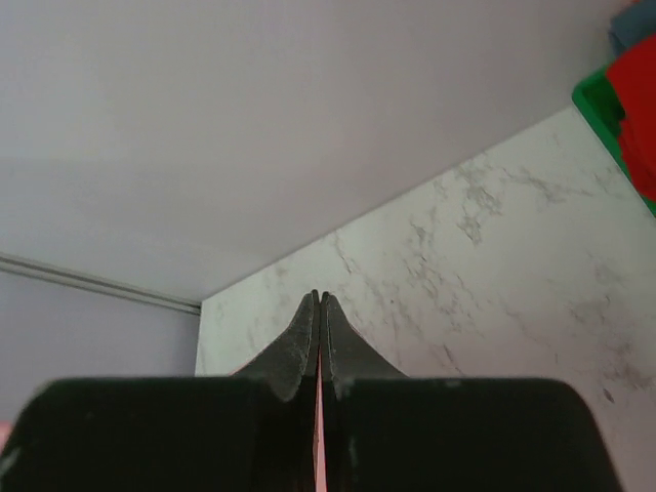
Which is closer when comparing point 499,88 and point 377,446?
point 377,446

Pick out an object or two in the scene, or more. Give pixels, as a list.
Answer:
- thin pink strip (318, 432)

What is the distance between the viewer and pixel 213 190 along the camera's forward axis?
2.086 ft

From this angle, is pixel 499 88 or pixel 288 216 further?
pixel 288 216

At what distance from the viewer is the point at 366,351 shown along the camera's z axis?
0.09 meters

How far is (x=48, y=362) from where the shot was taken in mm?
796

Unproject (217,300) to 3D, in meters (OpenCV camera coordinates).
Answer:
(-0.266, 0.132, 0.984)

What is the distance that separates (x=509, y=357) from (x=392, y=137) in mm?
316

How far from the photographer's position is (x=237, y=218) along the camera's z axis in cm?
71.1

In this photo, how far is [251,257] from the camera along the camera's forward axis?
846mm

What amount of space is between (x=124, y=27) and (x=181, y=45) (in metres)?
0.06

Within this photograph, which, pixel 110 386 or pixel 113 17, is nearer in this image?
pixel 110 386

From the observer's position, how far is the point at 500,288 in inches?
19.52

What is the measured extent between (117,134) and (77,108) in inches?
2.11

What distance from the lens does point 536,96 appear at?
494 millimetres

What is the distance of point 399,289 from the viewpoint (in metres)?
0.61

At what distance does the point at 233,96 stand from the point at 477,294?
1.283ft

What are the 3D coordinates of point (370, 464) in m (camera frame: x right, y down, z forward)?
(0.003, 0.016, 0.030)
